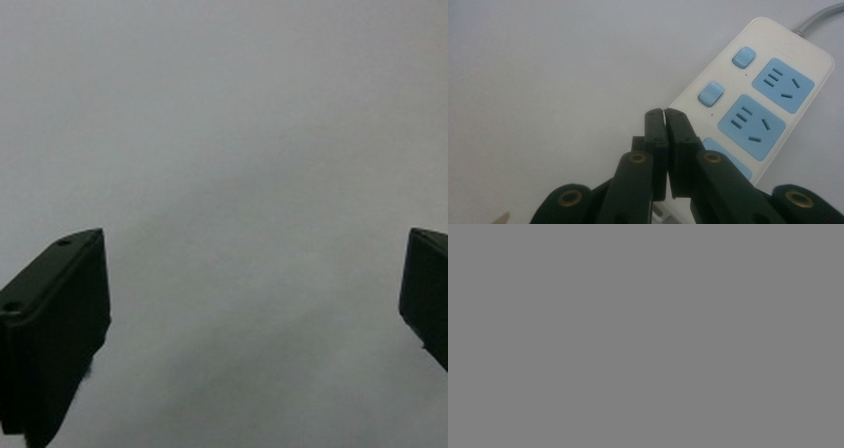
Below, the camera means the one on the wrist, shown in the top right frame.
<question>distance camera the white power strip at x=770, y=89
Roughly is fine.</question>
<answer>About 0.14 meters</answer>
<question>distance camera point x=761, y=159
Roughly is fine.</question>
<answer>About 0.12 meters</answer>
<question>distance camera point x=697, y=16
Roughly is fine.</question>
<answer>About 0.21 meters</answer>
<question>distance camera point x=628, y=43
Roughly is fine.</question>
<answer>About 0.19 meters</answer>
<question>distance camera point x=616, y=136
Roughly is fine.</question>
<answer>About 0.16 meters</answer>
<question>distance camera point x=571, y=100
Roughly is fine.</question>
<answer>About 0.17 meters</answer>
